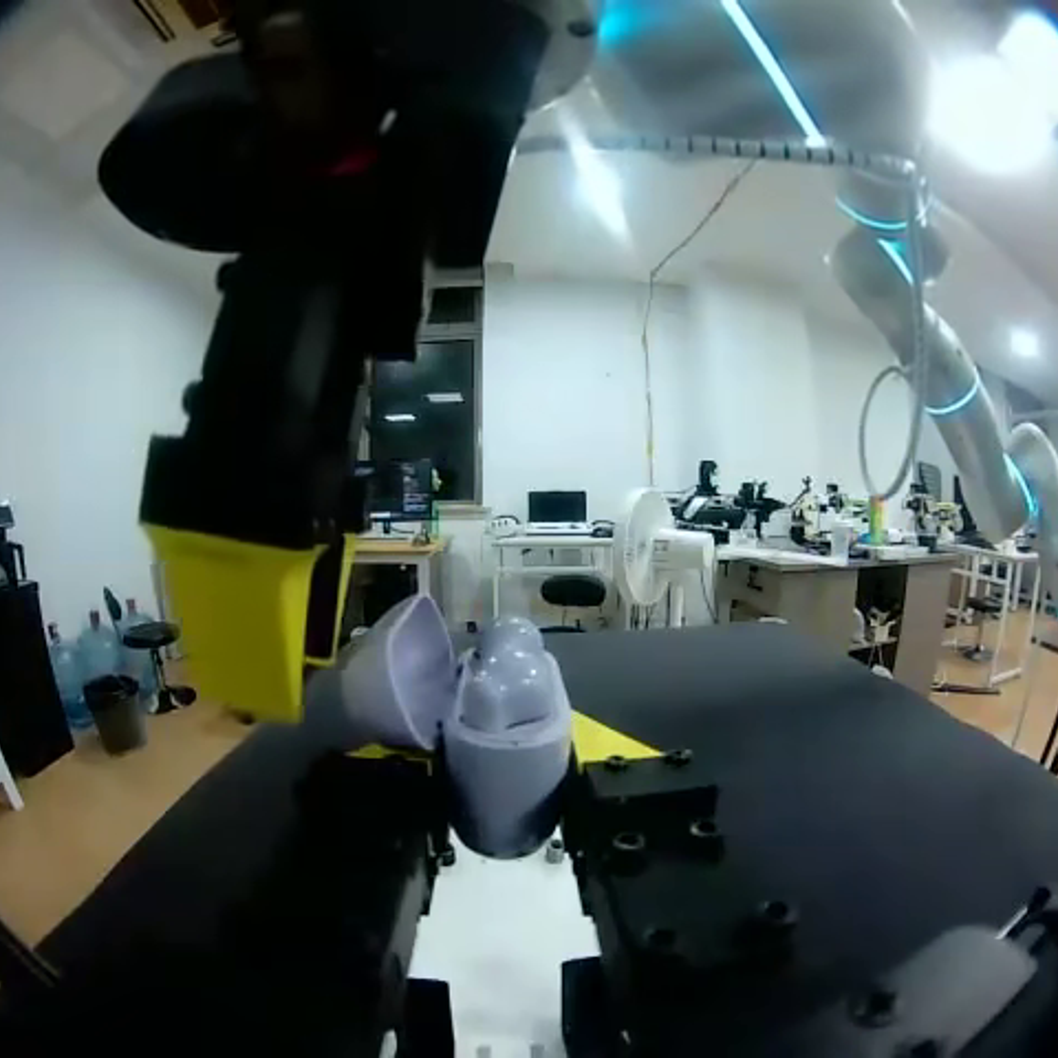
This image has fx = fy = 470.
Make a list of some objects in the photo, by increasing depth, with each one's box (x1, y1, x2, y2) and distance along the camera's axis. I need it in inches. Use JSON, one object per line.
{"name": "white electric fan", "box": [613, 489, 714, 626], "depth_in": 47.0}
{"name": "black stool", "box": [121, 622, 196, 714], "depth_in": 64.0}
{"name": "black stool", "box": [540, 573, 606, 633], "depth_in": 78.0}
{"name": "black computer monitor", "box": [355, 458, 434, 522], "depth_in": 93.4}
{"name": "black computer monitor", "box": [527, 492, 586, 522], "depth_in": 99.6}

